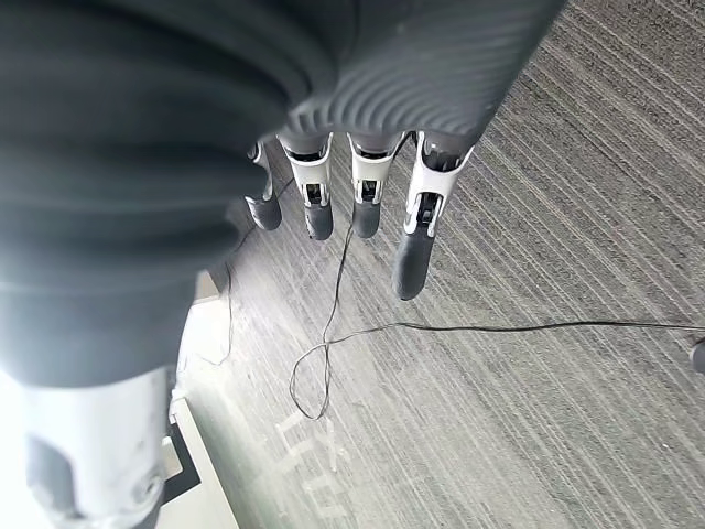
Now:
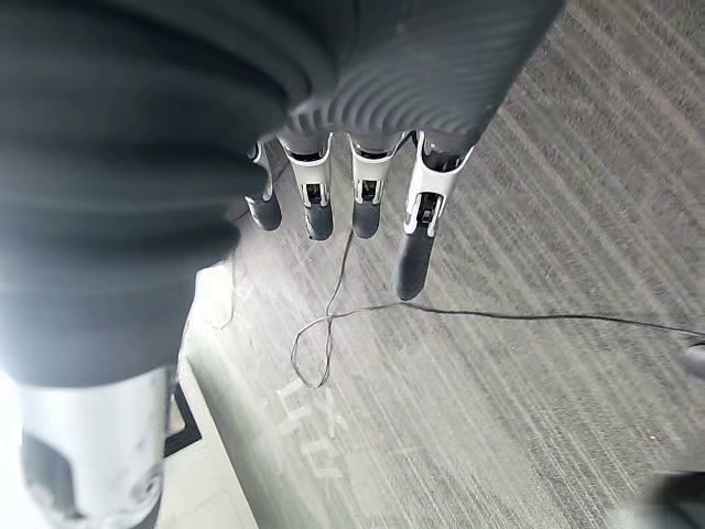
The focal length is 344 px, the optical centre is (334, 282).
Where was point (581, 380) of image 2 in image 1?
[583, 390]
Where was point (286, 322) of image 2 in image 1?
[284, 352]
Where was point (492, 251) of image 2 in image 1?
[481, 265]
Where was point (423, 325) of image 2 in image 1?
[420, 344]
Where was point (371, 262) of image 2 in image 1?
[364, 285]
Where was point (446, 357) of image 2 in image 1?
[446, 376]
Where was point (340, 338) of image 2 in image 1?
[338, 365]
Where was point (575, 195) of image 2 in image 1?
[556, 204]
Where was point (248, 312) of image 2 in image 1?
[245, 345]
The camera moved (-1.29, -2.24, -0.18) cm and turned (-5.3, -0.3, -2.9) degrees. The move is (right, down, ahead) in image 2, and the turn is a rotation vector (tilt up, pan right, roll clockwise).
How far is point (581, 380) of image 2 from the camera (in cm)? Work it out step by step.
Same point in image 1: (583, 390)
Lens distortion: small
Without the rotation = (583, 390) rotated by (5.3, 0.3, 2.9) degrees = (574, 368)
Disparity in y = 368 - 380 = -12 px
Pixels from centre = 368 - 282 = 86 px
Depth = (focal length * move down - pixels from centre * move ahead) / disparity = (344 * (-2.24) - 86 * (-0.18)) / (-12) = (-770.56 - (-15.48)) / (-12) = -755.08 / (-12) = 62.9 cm
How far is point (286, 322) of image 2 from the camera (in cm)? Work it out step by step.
Same point in image 1: (284, 352)
Lens distortion: small
Without the rotation = (284, 352) rotated by (5.3, 0.3, 2.9) degrees = (284, 317)
Disparity in y = 317 - 322 = -5 px, too small to triangulate
Depth ≈ 146.1 cm
